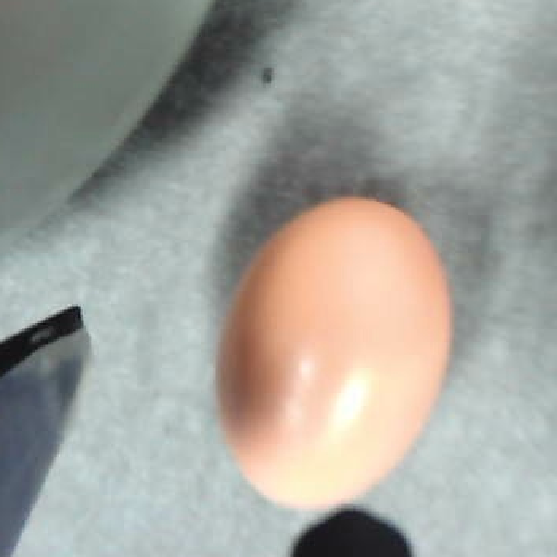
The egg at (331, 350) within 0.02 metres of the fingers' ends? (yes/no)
yes
